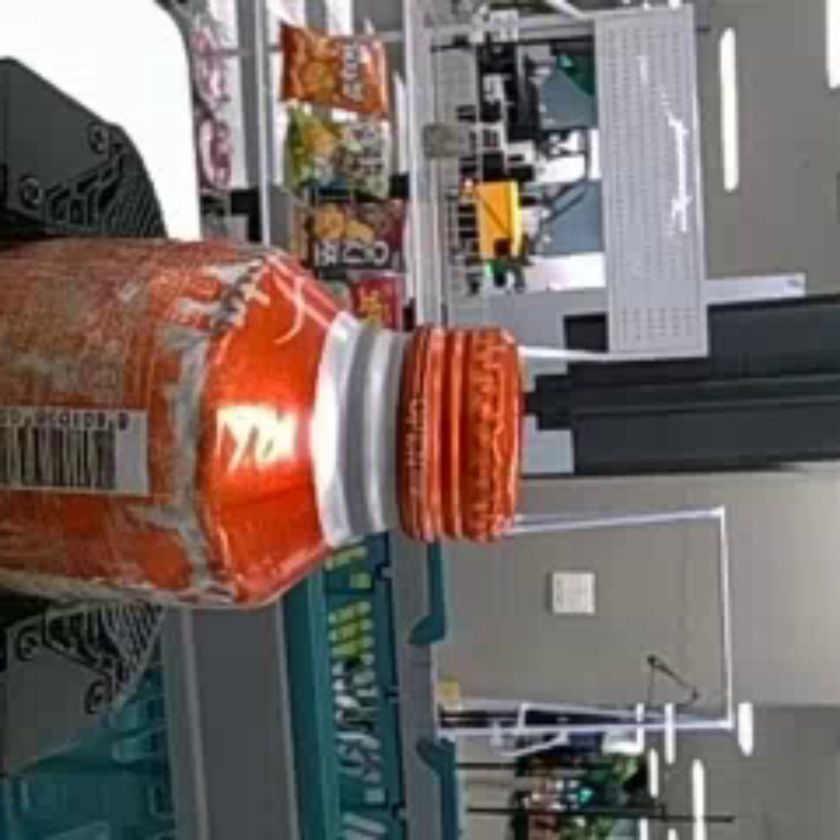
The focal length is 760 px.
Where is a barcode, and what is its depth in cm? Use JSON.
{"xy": [71, 449], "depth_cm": 12.3}
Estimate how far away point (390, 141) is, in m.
1.58
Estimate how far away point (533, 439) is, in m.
2.29
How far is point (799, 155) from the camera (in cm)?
455.7
